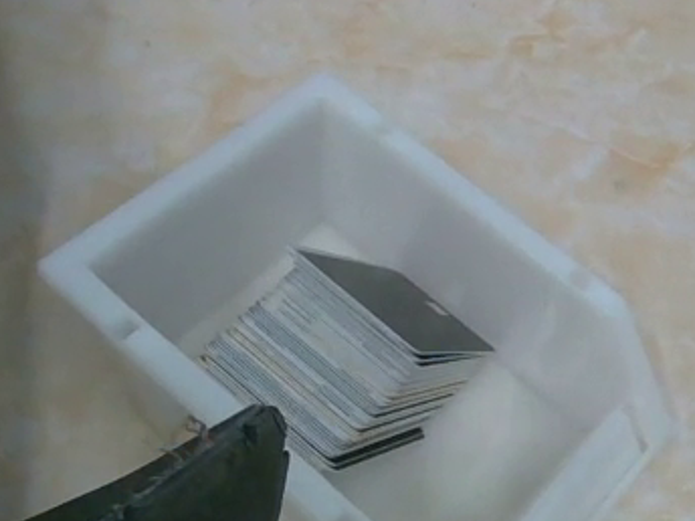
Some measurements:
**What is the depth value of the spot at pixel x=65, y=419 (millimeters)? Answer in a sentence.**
In this image, the depth of the spot at pixel x=65, y=419 is roughly 342 mm.

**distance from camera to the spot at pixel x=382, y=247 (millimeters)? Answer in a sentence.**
In camera coordinates, the spot at pixel x=382, y=247 has a depth of 360 mm.

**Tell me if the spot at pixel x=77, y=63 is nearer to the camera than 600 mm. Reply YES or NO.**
YES

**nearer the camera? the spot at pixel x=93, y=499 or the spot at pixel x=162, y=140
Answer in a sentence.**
Measured from the camera, the closer of the spot at pixel x=93, y=499 and the spot at pixel x=162, y=140 is the spot at pixel x=93, y=499.

